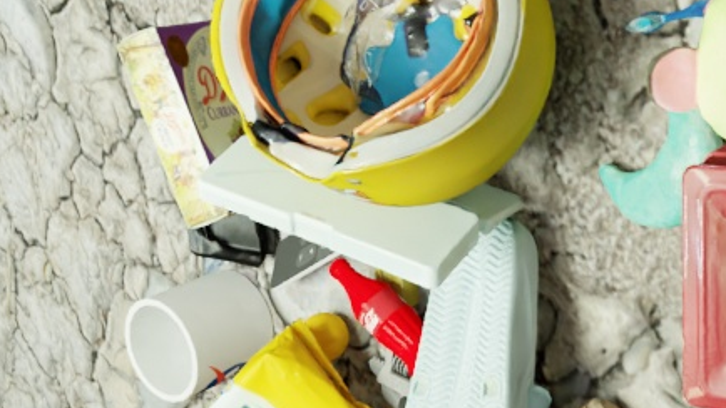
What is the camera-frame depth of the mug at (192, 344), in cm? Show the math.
Edge pixels: (133, 372), (258, 287)
Physical size parallel to the image plane ≈ 13.0 cm
Size in pixels = √((258 − 133)² + (372 − 287)²) = 151 px
Focal length ≈ 1530 px
Depth = focal length × physical size / size in pixels = 1530 × 13.0 / 151 = 131.7 cm
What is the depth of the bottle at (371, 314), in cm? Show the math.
Edge pixels: (329, 265), (415, 363)
Physical size parallel to the image plane ≈ 9.9 cm
Size in pixels = √((415 − 329)² + (363 − 265)²) = 130 px
Depth = focal length × physical size / size in pixels = 1530 × 9.9 / 130 = 116.5 cm
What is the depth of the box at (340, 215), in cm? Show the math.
Edge pixels: (201, 174), (488, 230)
Physical size parallel to the image plane ≈ 20.5 cm
Size in pixels = √((488 − 201)² + (230 − 174)²) = 292 px
Depth = focal length × physical size / size in pixels = 1530 × 20.5 / 292 = 107.4 cm
